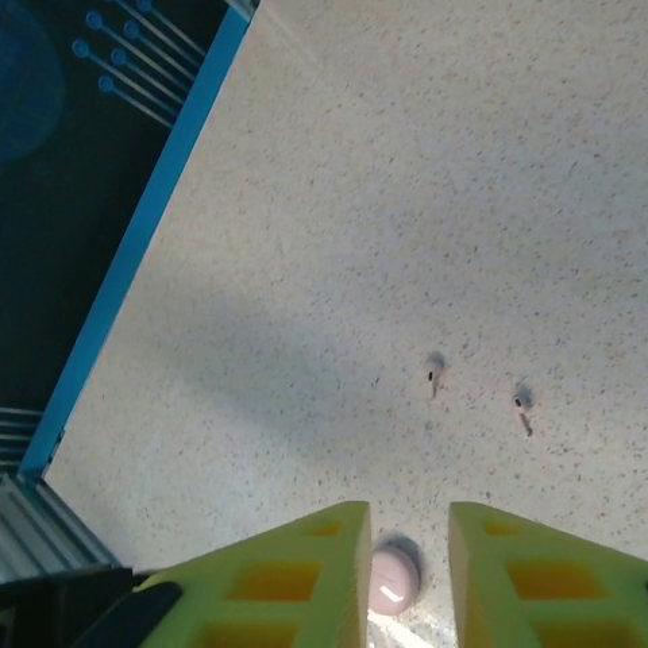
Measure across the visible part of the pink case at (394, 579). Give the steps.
Actual size ≈ 5.1 cm
Opposite edges: (392, 615), (397, 550)
Apparent size = sqrt((397 - 392)^2 + (615 - 550)^2) = 65 px
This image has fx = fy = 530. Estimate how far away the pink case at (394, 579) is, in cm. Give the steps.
Depth = focal length * actual size / apparent size = 530 * 5.1 / 65 = 41.6 cm
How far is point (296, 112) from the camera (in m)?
0.600
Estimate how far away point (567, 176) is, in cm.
42.9
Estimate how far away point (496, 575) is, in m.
0.065
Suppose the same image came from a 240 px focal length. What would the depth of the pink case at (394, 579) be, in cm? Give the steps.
Depth = focal length * actual size / apparent size = 240 * 5.1 / 65 = 18.8 cm
